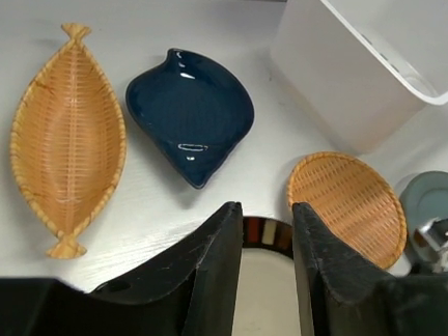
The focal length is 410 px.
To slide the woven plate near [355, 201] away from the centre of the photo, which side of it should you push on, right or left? left
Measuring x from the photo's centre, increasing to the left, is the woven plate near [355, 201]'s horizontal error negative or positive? negative
